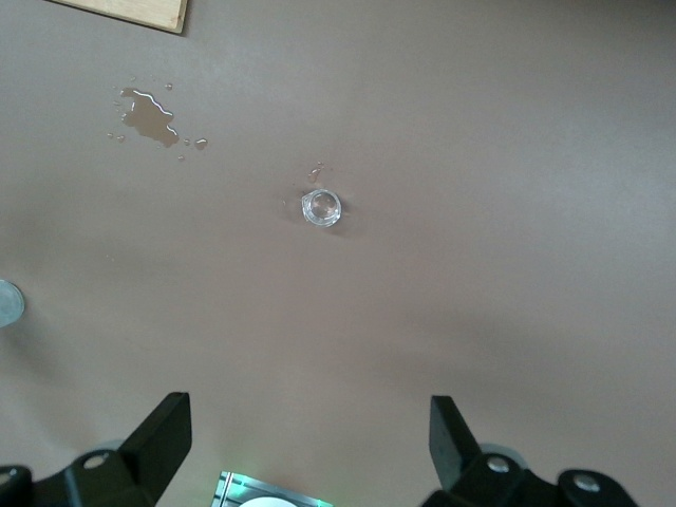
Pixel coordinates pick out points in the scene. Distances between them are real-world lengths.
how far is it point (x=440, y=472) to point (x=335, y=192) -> 0.473 meters.
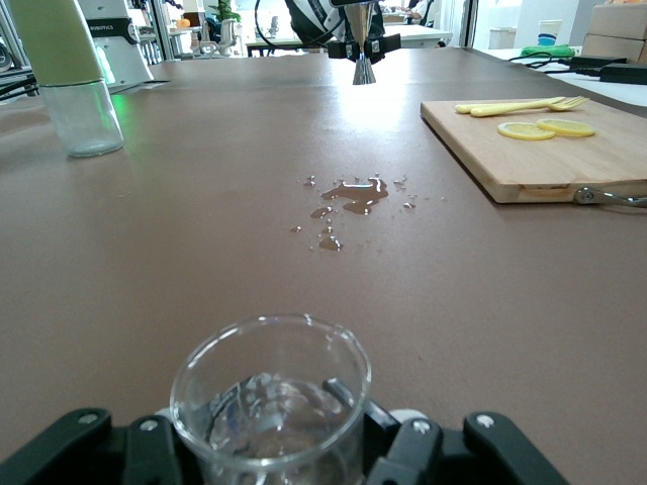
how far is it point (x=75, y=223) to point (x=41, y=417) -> 0.202 meters.
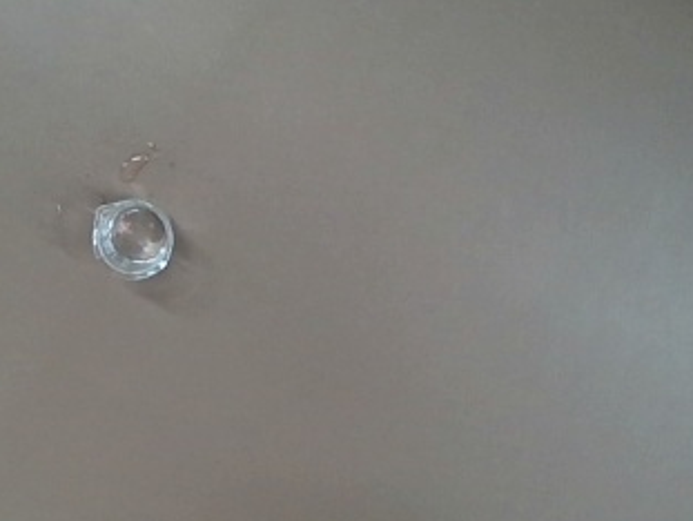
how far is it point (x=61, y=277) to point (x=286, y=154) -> 0.172 meters.
